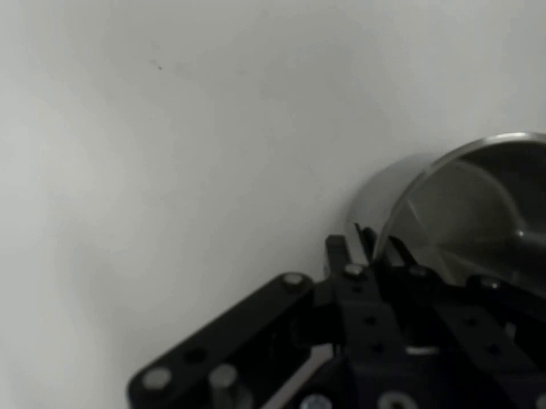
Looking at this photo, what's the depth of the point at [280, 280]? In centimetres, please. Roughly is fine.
Approx. 12 centimetres
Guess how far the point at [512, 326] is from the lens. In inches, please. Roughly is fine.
Approx. 4 inches
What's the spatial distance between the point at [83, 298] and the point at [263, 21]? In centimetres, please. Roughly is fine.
Approx. 16 centimetres
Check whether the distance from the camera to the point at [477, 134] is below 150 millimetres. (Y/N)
N
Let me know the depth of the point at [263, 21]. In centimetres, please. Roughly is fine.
Approx. 20 centimetres
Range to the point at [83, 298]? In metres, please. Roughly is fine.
Approx. 0.20 metres
